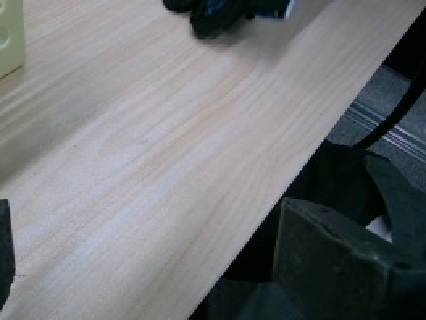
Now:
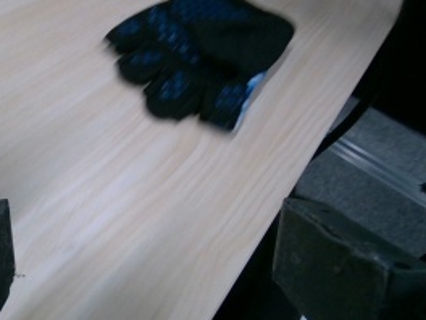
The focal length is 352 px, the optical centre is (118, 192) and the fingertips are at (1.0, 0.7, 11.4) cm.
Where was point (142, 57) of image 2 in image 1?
out of view
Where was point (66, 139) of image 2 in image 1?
[132, 58]
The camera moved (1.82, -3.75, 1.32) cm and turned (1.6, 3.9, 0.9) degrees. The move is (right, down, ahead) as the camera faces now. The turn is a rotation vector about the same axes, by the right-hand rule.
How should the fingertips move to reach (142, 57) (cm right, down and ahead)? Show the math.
Same point in image 1: out of view, so can't triangulate
Estimated depth ~ 20.0 cm
Right of the camera = (x - centre x) * depth / focal length = (142 - 118) * 20.0 / 352 = 1.4 cm
Down from the camera = (y - centre y) * depth / focal length = (57 - 192) * 20.0 / 352 = -7.7 cm
Offset = (right, down, depth) - fingertips = (1.4, -7.7, 20.0) - (1.0, 0.7, 11.4) = (0.4, -8.4, 8.6) cm
Between the fingers? no
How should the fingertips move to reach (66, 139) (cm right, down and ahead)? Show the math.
Same point in image 1: (132, 58)
Lens distortion: small
With the camera's turn undone = (132, 58) rotated by (-1.6, -3.9, -0.9) degrees = (106, 69)
Parallax in y = 69 - 139 = -70 px
Pixels from centre = 69 - 192 = -123 px
Depth = (focal length * move down - pixels from centre * move ahead) / parallax = (352 * (-3.75) - (-123) * 1.32) / (-70) = (-1320 - (-162.36)) / (-70) = -1157.64 / (-70) = 16.5 cm
Right of the camera = (x - centre x) * depth / focal length = (66 - 118) * 16.5 / 352 = -2.4 cm
Down from the camera = (y - centre y) * depth / focal length = (139 - 192) * 16.5 / 352 = -2.5 cm
Offset = (right, down, depth) - fingertips = (-2.4, -2.5, 16.5) - (1.0, 0.7, 11.4) = (-3.4, -3.2, 5.1) cm
Between the fingers? no
